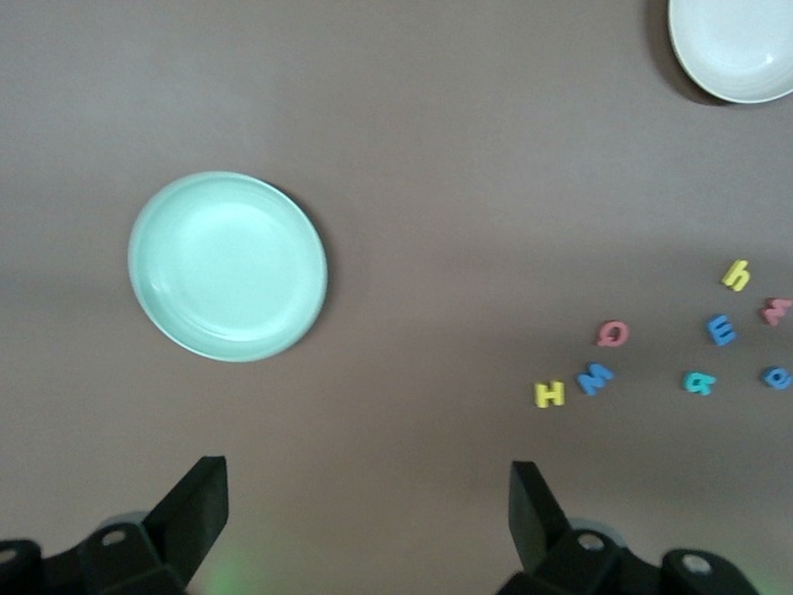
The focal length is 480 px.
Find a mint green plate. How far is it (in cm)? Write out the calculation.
Position in the image: (229, 267)
Endpoints: (129, 267), (326, 267)
Size in pixels = 326 - 129 = 197 px
True size ≈ 20.2 cm
Depth = focal length × true size / size in pixels = 480 × 20.2 / 197 = 49.2 cm
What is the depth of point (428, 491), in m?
0.62
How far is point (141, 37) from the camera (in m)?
0.46
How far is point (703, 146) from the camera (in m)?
0.53
